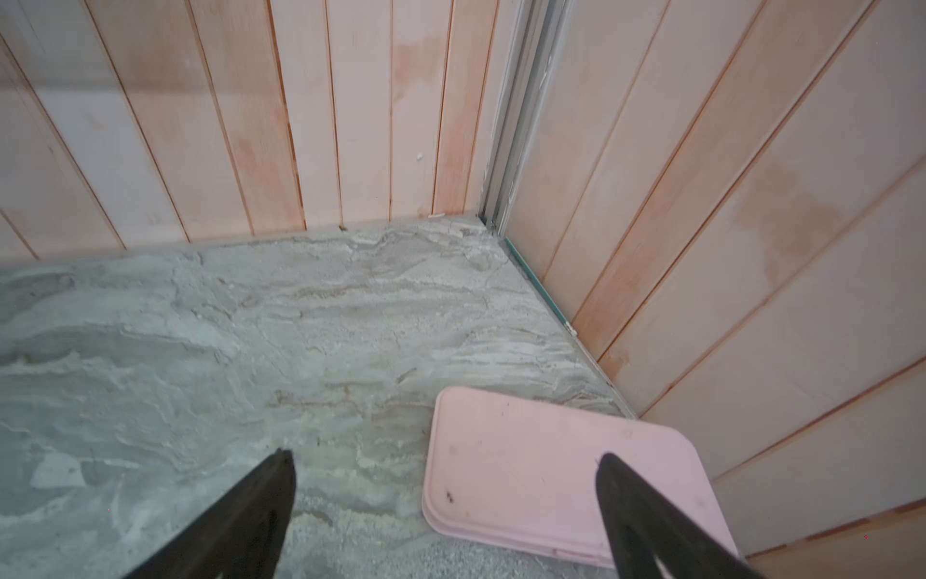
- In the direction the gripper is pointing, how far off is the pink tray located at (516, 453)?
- 9.4cm
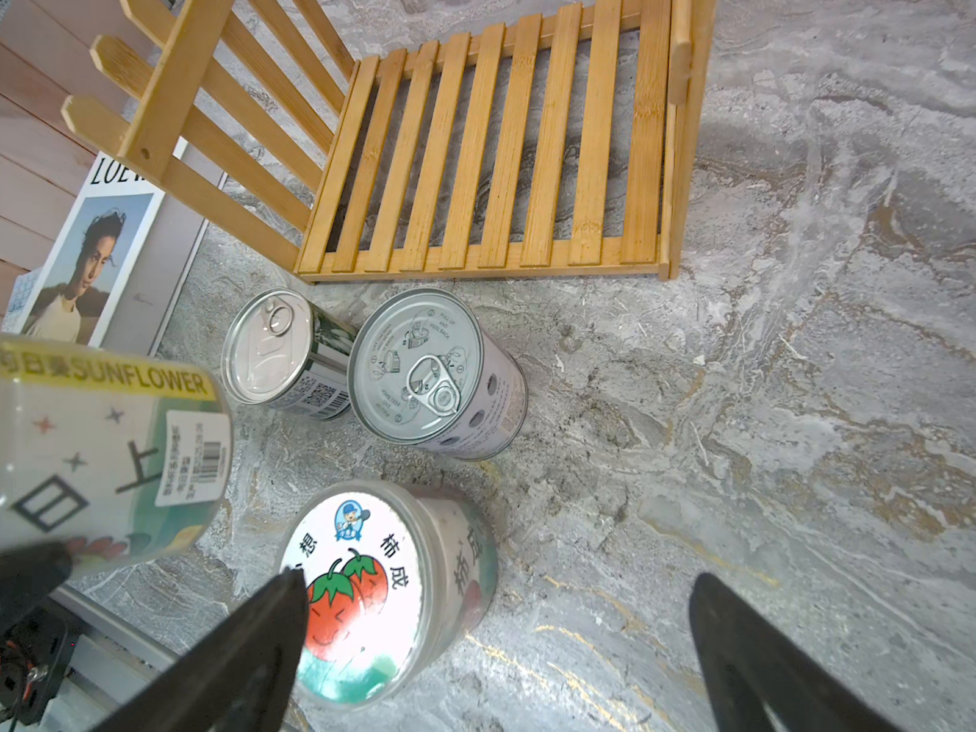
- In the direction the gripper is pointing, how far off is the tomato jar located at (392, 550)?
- 5.8cm
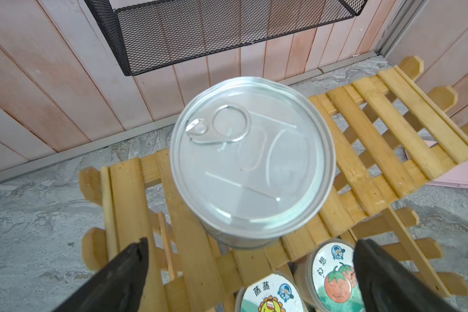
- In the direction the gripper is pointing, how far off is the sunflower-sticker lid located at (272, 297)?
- 8.5cm
